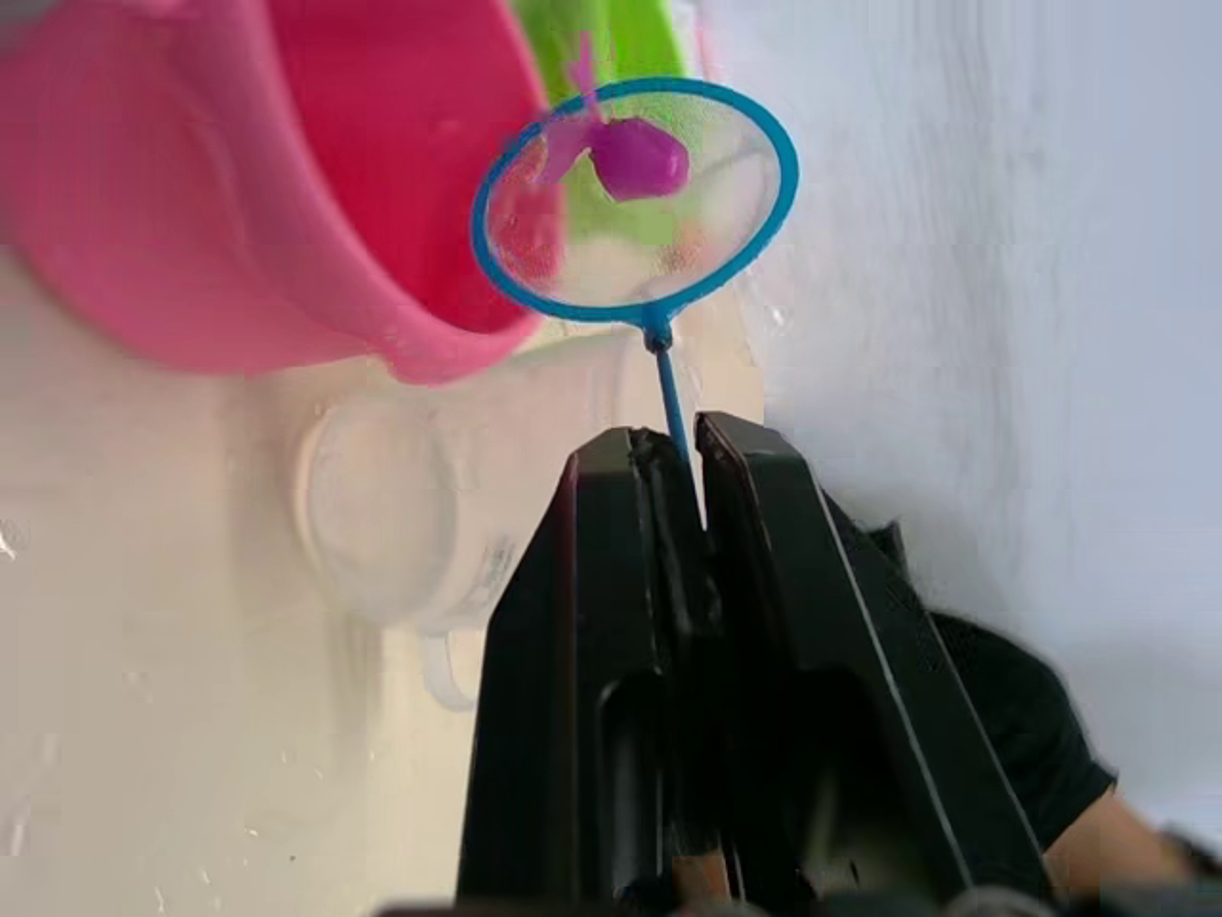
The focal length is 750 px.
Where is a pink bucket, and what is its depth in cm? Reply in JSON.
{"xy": [239, 180], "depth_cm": 12.8}
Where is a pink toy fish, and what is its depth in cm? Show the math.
Pixel: (638, 161)
Endpoints: (577, 113), (688, 159)
Size in the image = sqrt((688 - 577)^2 + (159 - 113)^2) = 120 px
Physical size: about 2.8 cm
Depth = focal length * physical size / size in the image = 750 * 2.8 / 120 = 17.5 cm
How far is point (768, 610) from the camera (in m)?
0.060
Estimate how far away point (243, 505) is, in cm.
21.9
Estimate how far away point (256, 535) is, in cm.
22.2
